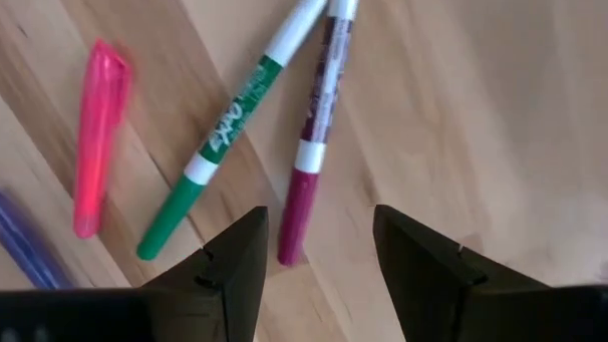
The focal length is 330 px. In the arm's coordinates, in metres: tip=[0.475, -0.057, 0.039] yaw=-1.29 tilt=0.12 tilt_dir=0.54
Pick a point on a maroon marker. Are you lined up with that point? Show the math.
Maroon marker: pixel (318, 123)
Spot straight below the gripper: (320, 186)
Gap right in the image ≈ -0.001 m
Gap up in the image ≈ 0.027 m
Image right, in the arm's axes = (cos(yaw), sin(yaw)) = (cos(-1.29), sin(-1.29)) = (0.277, -0.961)
Image up, in the arm's axes = (-sin(yaw), cos(yaw)) = (0.961, 0.277)
Move = gap right · image right + gap up · image up = -0.001 · (0.277, -0.961) + 0.027 · (0.961, 0.277) = (0.026, 0.008) m
Target = tip + move = (0.475, -0.057) + (0.026, 0.008) = (0.501, -0.049) m
Length of the move = √(0.026² + 0.008²) = 0.027 m
Lined up (within 0.02 m)? 0.027 ≥ 0.02, so no
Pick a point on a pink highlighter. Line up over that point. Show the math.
Pink highlighter: pixel (98, 132)
Spot straight below the gripper: (320, 186)
Gap right in the image ≈ -0.093 m
Gap up in the image ≈ 0.024 m
Image right, in the arm's axes = (cos(yaw), sin(yaw)) = (cos(-1.29), sin(-1.29)) = (0.277, -0.961)
Image up, in the arm's axes = (-sin(yaw), cos(yaw)) = (0.961, 0.277)
Move = gap right · image right + gap up · image up = -0.093 · (0.277, -0.961) + 0.024 · (0.961, 0.277) = (-0.003, 0.096) m
Target = tip + move = (0.475, -0.057) + (-0.003, 0.096) = (0.472, 0.039) m
Length of the move = √((-0.003)² + 0.096²) = 0.096 m
Already lined up (within 0.02 m)? 0.096 ≥ 0.02, so no
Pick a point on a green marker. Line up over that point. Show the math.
Green marker: pixel (230, 132)
Spot straight below the gripper: (320, 186)
Gap right in the image ≈ -0.038 m
Gap up in the image ≈ 0.024 m
Image right, in the arm's axes = (cos(yaw), sin(yaw)) = (cos(-1.29), sin(-1.29)) = (0.277, -0.961)
Image up, in the arm's axes = (-sin(yaw), cos(yaw)) = (0.961, 0.277)
Move = gap right · image right + gap up · image up = -0.038 · (0.277, -0.961) + 0.024 · (0.961, 0.277) = (0.013, 0.043) m
Target = tip + move = (0.475, -0.057) + (0.013, 0.043) = (0.488, -0.014) m
Length of the move = √(0.013² + 0.043²) = 0.045 m
Already lined up (within 0.02 m)? 0.045 ≥ 0.02, so no
